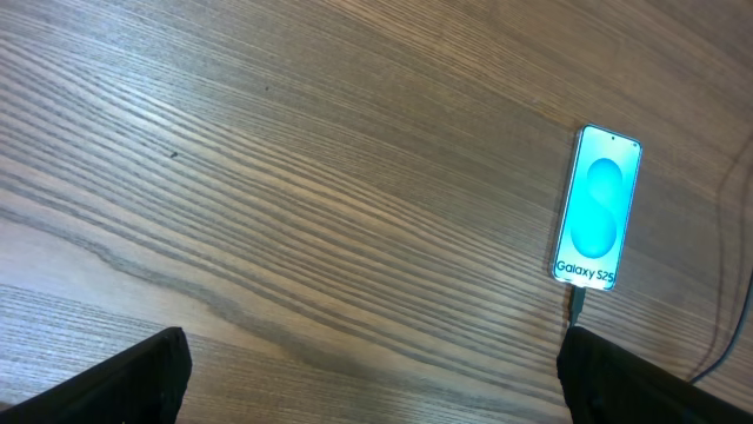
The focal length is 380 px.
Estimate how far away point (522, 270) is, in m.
0.342
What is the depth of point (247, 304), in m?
0.287
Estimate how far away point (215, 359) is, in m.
0.282
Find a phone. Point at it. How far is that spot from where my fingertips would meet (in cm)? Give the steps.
Where the fingertips would meet: pixel (373, 348), depth ~ 9.5 cm
Phone: pixel (590, 245), depth ~ 35.0 cm
Forward = object depth - fingertip depth = 35.0 - 9.5 = 25.5 cm
Right of the fingertips ~ 19.7 cm
Down from the fingertips ~ -0.4 cm
Straight-line distance = sqrt(forward**2 + right**2 + down**2) = sqrt(25.5**2 + 19.7**2 + (-0.4)**2) = 32.2 cm
